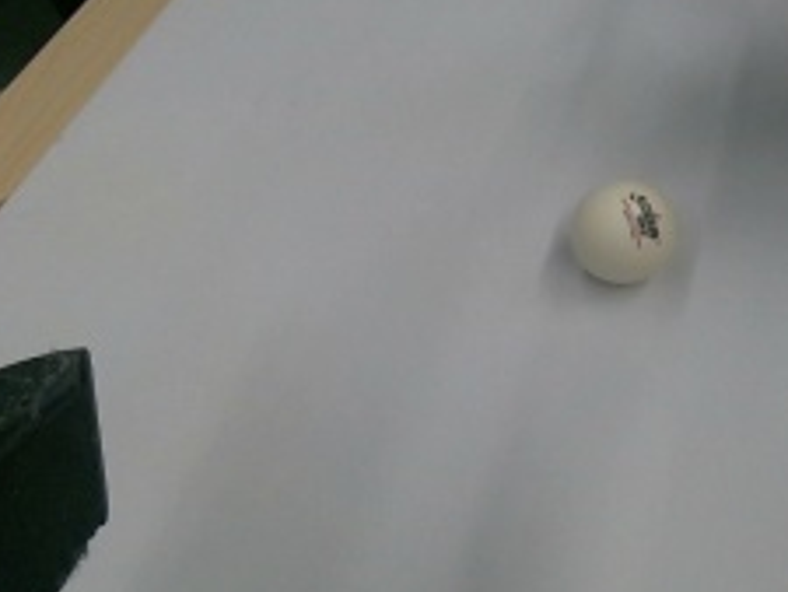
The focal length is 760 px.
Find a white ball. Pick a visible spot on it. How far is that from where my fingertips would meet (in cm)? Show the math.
Where the fingertips would meet: pixel (475, 369), depth ≈ 11.2 cm
White ball: pixel (618, 229), depth ≈ 27.7 cm
Forward = object depth − fingertip depth = 27.7 − 11.2 = 16.5 cm
Right of the fingertips ≈ 6.8 cm
Down from the fingertips ≈ -4.1 cm
Total distance = √(forward² + right² + down²) = √(16.5² + 6.8² + (-4.1)²) = 18.3 cm
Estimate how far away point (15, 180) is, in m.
0.43
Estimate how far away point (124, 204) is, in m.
0.38
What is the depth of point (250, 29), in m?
0.45
